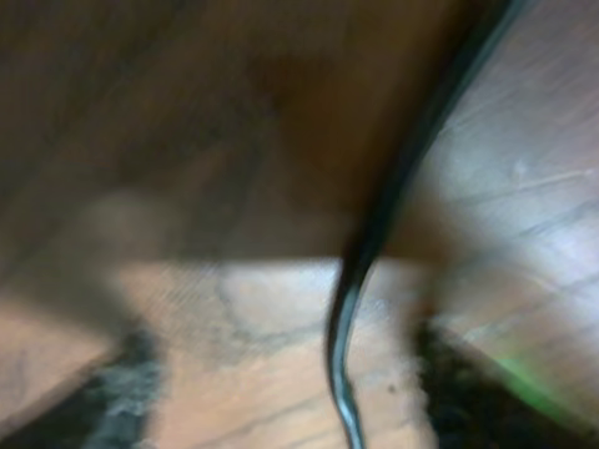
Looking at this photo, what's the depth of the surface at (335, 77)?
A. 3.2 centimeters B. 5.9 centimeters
B.
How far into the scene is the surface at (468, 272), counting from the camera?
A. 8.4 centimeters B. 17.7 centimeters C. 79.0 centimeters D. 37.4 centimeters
A.
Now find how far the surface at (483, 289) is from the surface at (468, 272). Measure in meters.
0.007 meters
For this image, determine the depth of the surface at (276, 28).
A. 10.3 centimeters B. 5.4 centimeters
B.
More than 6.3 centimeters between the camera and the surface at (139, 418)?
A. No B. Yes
B.
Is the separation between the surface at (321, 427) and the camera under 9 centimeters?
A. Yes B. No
B.
